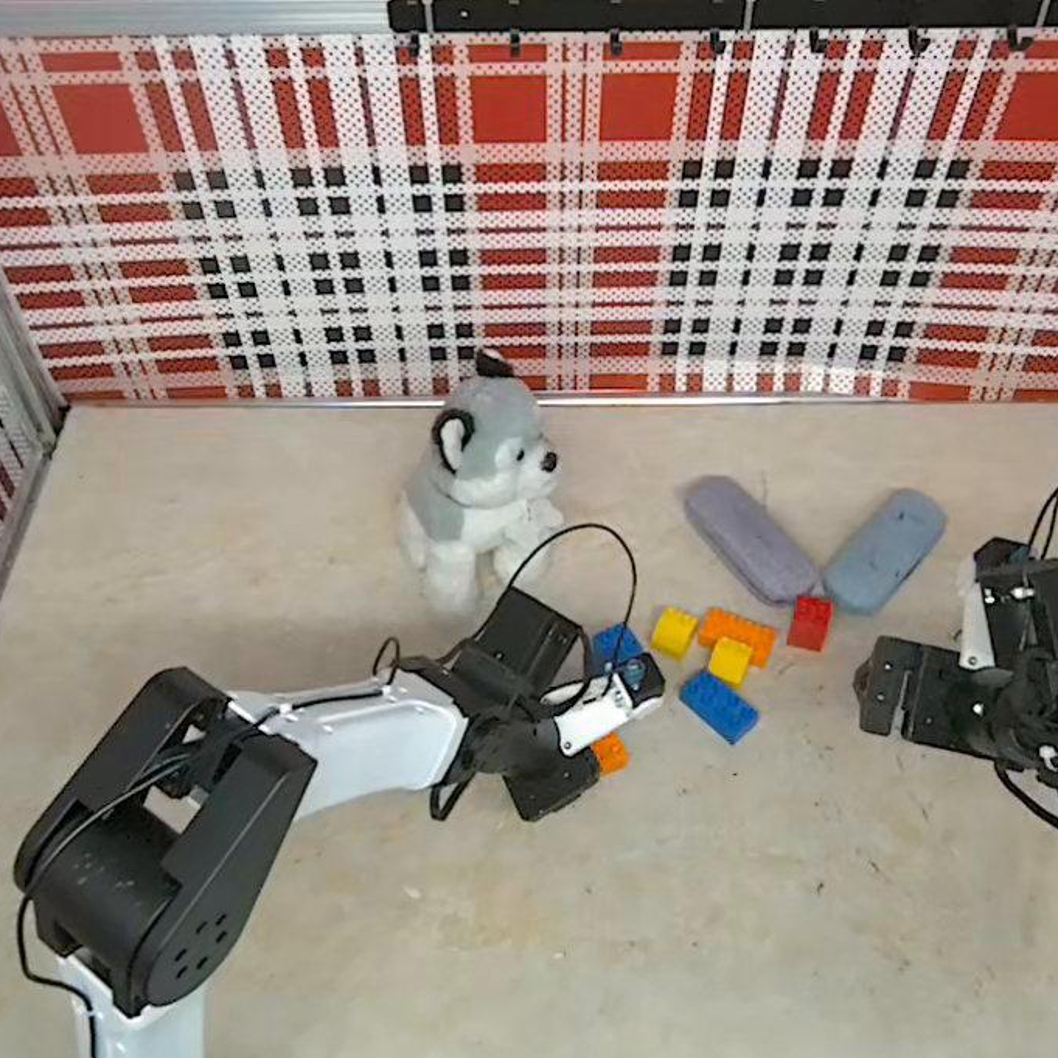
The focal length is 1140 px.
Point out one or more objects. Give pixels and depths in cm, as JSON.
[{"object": "blue grey oval case", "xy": [903, 527], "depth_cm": 109.0}]
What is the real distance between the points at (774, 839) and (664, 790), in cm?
9.8
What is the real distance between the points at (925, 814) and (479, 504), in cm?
45.1
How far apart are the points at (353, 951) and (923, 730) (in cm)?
45.6
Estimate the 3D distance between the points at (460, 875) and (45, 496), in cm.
60.6
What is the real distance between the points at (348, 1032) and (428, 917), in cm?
9.9
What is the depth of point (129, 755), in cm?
52.5
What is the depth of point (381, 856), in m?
0.92
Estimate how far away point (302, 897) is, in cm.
90.0
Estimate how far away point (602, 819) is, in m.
0.94
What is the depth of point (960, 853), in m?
0.92
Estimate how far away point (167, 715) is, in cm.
53.8
